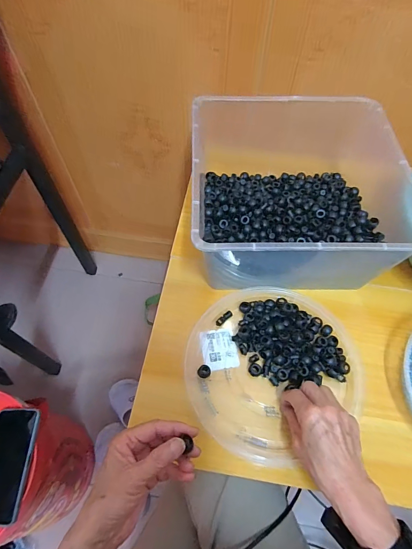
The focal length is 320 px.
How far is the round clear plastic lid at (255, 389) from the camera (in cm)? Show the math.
Edges: (272, 288), (272, 468)
Actual size ≈ 24.6 cm
Size in pixels = 468 - 288 = 180 px
Depth = focal length × actual size / size in pixels = 320 × 24.6 / 180 = 43.7 cm
